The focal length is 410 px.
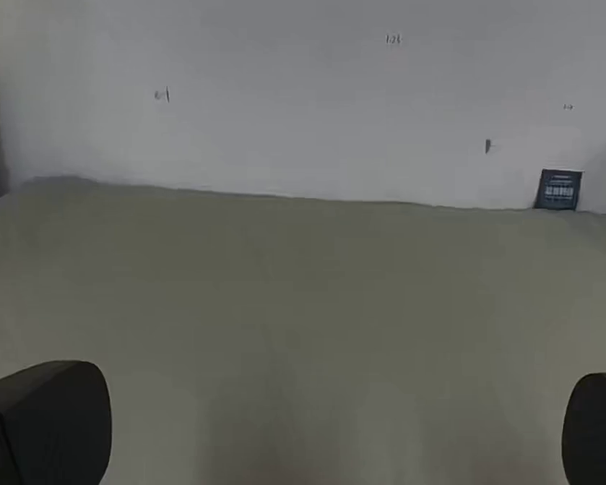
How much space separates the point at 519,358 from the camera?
0.60 metres

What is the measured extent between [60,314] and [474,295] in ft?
2.52

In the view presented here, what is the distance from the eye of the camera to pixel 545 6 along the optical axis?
3.039 ft

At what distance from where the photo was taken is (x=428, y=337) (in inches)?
25.92

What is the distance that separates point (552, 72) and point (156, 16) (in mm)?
1195

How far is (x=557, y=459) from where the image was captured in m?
0.43

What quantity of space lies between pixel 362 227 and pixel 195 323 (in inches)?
20.72

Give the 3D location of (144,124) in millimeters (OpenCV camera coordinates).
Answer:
(-478, -336, 1134)

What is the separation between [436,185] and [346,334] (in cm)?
72.5

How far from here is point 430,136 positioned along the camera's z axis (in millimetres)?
1138

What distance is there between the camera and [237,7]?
97.1cm

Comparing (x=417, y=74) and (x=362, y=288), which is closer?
(x=362, y=288)

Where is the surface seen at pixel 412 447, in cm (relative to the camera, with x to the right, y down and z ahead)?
(13.2, 26.5, 47.2)

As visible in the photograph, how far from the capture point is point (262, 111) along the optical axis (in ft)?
3.65

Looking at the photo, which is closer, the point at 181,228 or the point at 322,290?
the point at 322,290

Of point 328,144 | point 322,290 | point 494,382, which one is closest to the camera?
point 494,382

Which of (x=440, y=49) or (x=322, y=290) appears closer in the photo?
(x=322, y=290)

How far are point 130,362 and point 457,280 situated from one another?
2.079 ft

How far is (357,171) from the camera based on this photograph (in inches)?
47.01

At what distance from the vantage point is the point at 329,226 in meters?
1.02

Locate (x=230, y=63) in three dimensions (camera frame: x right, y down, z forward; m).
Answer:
(-0.209, -0.485, 1.047)

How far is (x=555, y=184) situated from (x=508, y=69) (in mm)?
442

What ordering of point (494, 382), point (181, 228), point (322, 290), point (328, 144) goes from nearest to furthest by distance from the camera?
point (494, 382) < point (322, 290) < point (181, 228) < point (328, 144)
